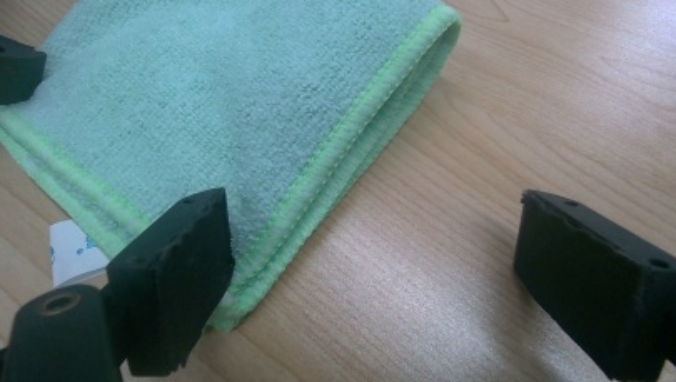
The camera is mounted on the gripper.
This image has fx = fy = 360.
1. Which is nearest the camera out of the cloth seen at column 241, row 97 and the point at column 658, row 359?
the point at column 658, row 359
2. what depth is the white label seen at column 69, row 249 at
about 4.3 inches
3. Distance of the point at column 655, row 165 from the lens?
about 4.4 inches
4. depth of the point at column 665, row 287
about 2.2 inches
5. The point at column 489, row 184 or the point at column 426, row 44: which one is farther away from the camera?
the point at column 489, row 184
